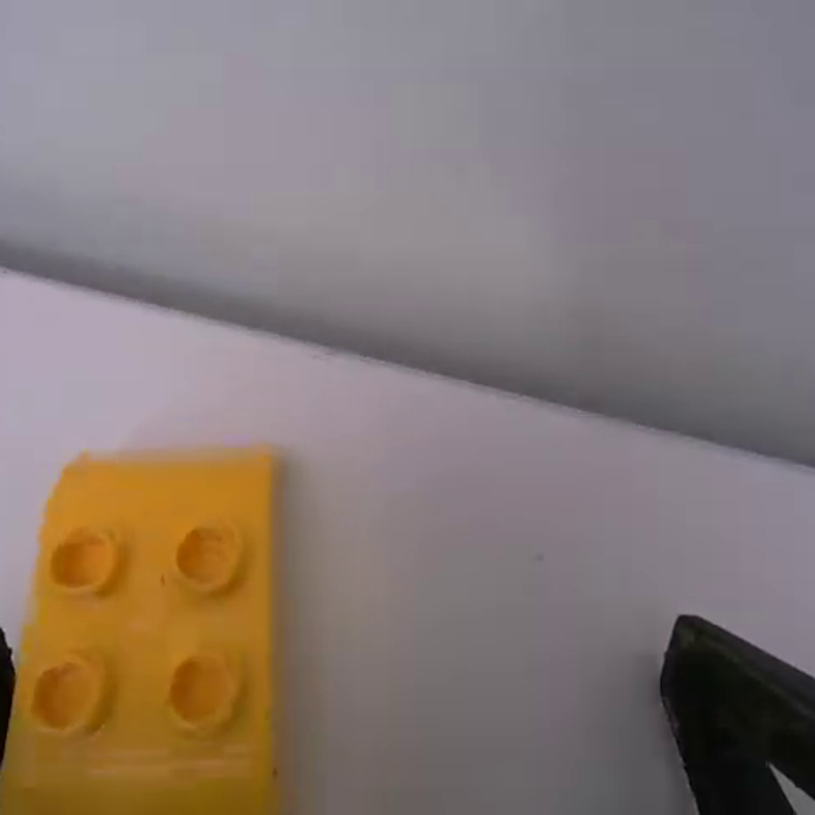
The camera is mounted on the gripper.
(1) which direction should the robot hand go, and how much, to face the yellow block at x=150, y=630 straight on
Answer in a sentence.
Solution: To point right at the yellow block at x=150, y=630, I need to shift 1.0 inches to the left and 0.4 inches up.
